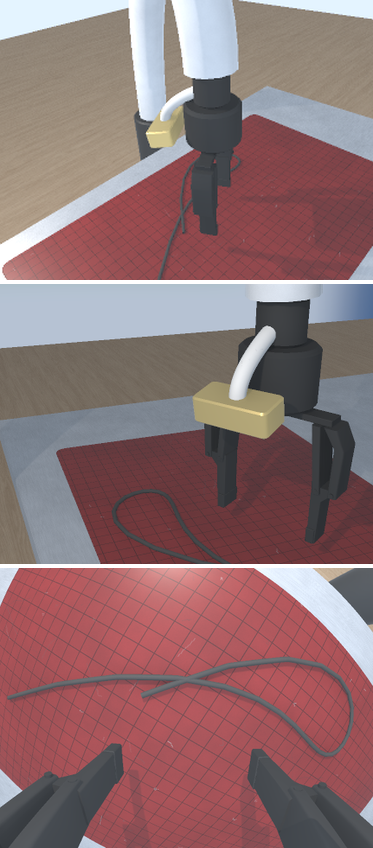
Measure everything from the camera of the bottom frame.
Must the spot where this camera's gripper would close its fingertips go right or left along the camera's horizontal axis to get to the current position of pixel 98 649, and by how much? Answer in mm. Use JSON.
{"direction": "left", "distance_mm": 72}

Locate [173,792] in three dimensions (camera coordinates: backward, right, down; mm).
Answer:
(-169, -12, 80)

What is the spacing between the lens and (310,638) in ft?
0.457

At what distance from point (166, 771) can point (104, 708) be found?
0.254 feet

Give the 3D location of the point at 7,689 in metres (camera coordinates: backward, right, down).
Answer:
(-0.150, -0.200, -0.021)

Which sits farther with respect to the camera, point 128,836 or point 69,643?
point 128,836

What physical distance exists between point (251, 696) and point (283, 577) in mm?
115

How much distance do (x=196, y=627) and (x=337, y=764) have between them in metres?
0.207

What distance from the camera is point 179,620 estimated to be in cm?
13.9

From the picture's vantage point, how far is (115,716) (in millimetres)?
155

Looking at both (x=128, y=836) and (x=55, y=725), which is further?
(x=128, y=836)

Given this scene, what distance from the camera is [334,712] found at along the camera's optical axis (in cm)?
15.3

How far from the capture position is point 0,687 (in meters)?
0.150

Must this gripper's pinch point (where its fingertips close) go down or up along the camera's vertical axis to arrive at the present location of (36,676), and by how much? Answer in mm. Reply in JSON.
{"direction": "up", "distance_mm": 69}

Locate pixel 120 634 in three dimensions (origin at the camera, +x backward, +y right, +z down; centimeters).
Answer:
(-14.1, -5.3, -5.9)

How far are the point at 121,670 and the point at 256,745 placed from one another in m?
0.131

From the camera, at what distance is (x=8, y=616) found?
134mm

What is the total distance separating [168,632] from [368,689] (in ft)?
0.719

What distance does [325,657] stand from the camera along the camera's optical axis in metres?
0.142

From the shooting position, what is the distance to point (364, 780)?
0.171 meters

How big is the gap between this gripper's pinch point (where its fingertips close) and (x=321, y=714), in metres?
0.135

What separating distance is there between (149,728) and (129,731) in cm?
1.8

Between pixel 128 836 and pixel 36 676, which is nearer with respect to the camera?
pixel 36 676

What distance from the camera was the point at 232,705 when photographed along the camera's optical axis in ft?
0.500

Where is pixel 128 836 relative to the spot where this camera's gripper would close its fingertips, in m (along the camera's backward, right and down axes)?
(-0.055, -0.067, 0.112)
